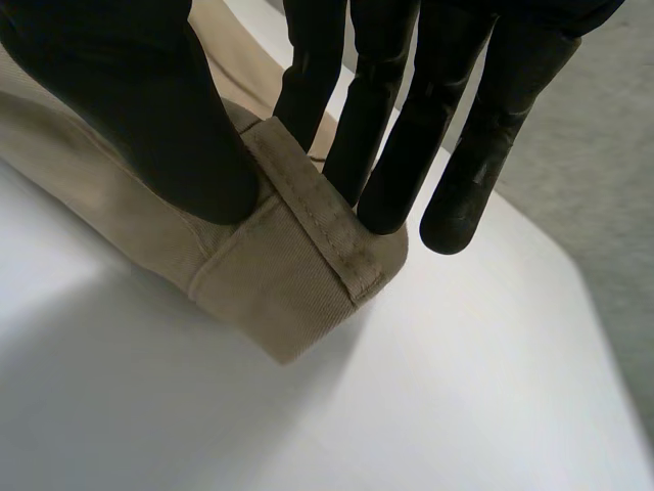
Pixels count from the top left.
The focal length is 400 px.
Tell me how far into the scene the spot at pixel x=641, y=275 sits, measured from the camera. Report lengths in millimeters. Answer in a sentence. The range from the camera to the spot at pixel x=641, y=275 is 583 mm.
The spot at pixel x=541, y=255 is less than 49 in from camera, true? Yes.
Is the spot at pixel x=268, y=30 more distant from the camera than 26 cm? Yes.
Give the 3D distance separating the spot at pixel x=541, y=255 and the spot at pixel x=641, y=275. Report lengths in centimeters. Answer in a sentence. Between the spot at pixel x=541, y=255 and the spot at pixel x=641, y=275, the distance is 17.6 cm.
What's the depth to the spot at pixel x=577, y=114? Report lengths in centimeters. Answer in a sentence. The distance between the lens and the spot at pixel x=577, y=114 is 53.7 cm.
